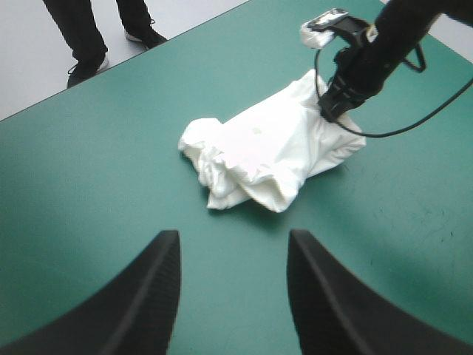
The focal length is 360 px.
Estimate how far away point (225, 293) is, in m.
0.47
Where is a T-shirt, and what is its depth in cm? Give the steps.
Location: (266, 148)
Endpoints: (201, 184), (327, 122)
Apparent size = √((327 − 201)² + (184 − 122)²) = 140 px
Physical size ≈ 20.3 cm
Distance from the camera = focal length × physical size / apparent size = 360 × 20.3 / 140 = 52.2 cm
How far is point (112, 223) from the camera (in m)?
0.51
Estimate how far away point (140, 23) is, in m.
1.77
